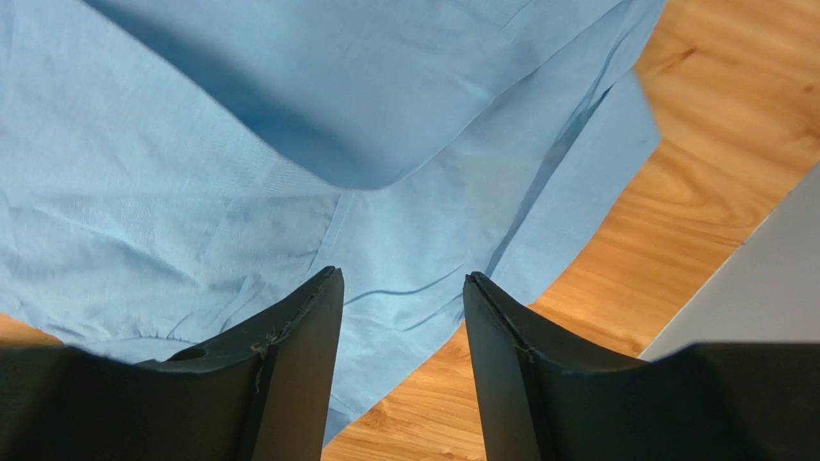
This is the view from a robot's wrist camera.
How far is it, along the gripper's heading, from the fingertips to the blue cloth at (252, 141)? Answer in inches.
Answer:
4.0
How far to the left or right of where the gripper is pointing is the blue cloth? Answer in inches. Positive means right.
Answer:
-3.3
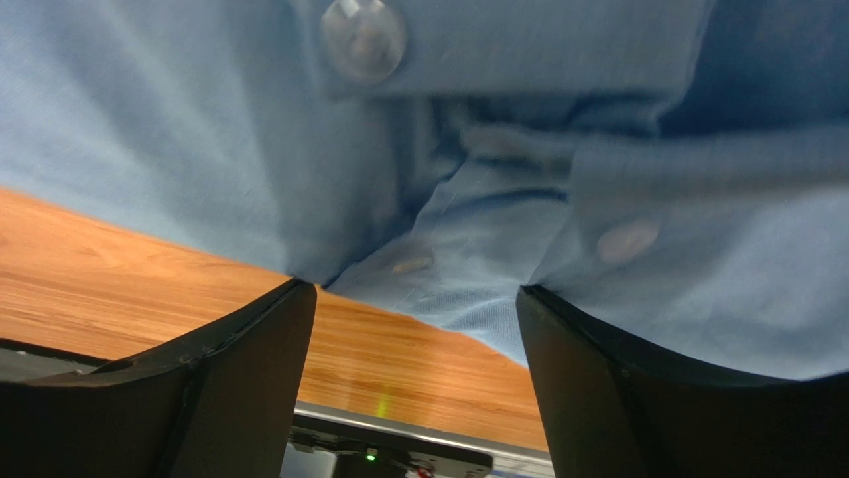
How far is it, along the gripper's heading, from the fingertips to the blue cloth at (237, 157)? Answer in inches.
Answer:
0.7
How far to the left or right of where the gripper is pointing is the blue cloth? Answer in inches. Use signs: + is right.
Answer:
-2.2
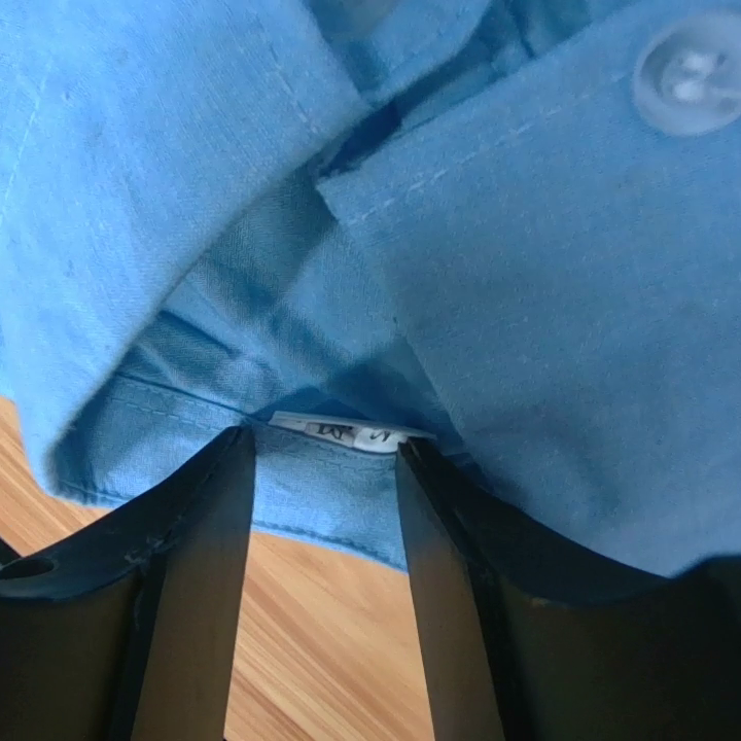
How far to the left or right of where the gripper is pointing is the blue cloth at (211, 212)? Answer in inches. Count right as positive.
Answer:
-0.5
